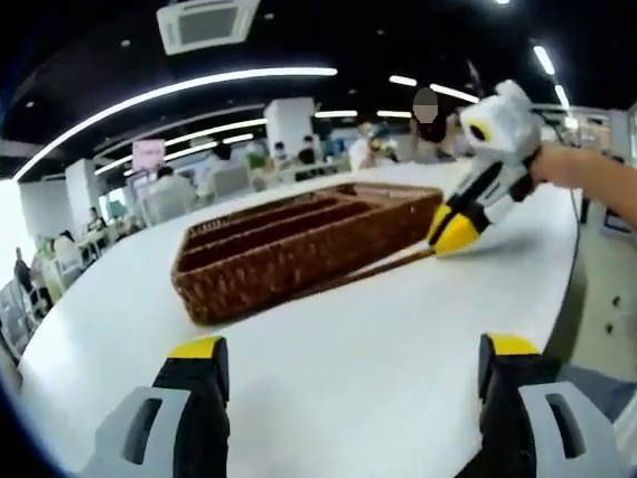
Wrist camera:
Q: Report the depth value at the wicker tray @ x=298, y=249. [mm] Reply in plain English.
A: The wicker tray @ x=298, y=249 lies at roughly 216mm from the camera.
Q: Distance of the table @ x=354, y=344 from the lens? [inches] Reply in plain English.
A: The estimated depth of the table @ x=354, y=344 from the camera is 5.8in.
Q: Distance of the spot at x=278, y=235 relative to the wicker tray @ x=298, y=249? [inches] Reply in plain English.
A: The distance from the wicker tray @ x=298, y=249 to the spot at x=278, y=235 is 3.3in.
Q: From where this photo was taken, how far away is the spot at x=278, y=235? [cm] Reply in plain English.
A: The z-distance from the camera to the spot at x=278, y=235 is 29.2cm.
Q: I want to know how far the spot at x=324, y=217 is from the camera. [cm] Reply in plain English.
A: The distance between the lens and the spot at x=324, y=217 is 31.6cm.
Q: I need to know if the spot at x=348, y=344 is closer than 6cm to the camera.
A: No.
